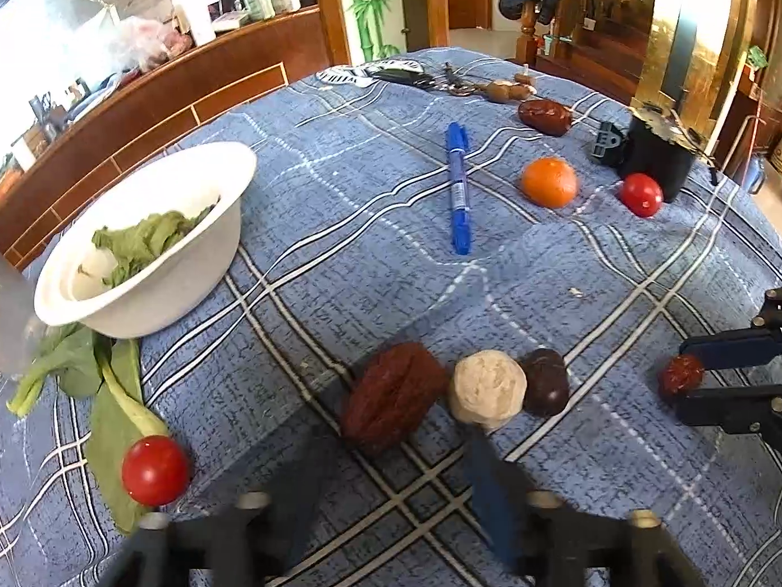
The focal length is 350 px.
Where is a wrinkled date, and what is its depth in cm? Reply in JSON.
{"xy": [401, 383], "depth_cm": 11.7}
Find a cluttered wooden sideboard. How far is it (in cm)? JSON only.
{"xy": [211, 91], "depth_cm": 47.1}
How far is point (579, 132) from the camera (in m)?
0.22
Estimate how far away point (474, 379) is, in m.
0.12
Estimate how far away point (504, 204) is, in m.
0.19
